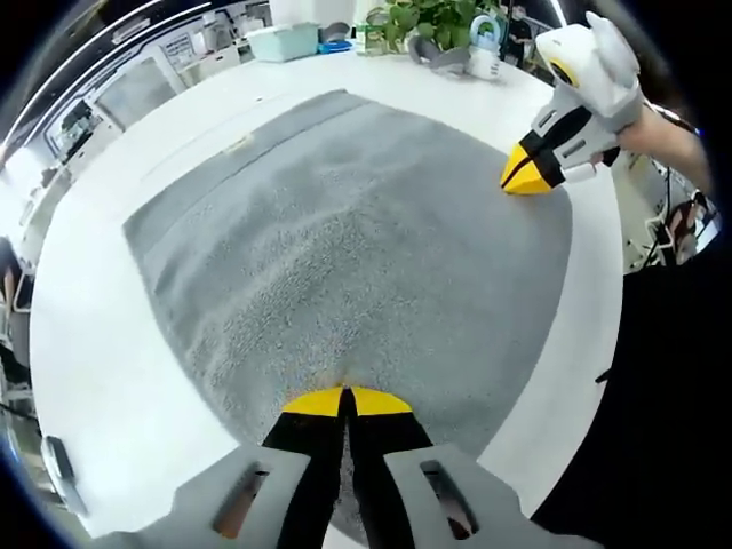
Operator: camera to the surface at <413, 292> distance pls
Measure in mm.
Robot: 141mm
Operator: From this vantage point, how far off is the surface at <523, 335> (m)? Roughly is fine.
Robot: 0.13m
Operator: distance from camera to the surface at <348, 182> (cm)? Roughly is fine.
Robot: 18cm
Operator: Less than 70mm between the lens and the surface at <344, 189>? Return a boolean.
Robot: false
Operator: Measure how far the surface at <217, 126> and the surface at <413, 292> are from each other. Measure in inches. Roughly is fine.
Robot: 15in
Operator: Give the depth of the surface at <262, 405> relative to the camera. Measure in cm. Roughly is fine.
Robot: 11cm
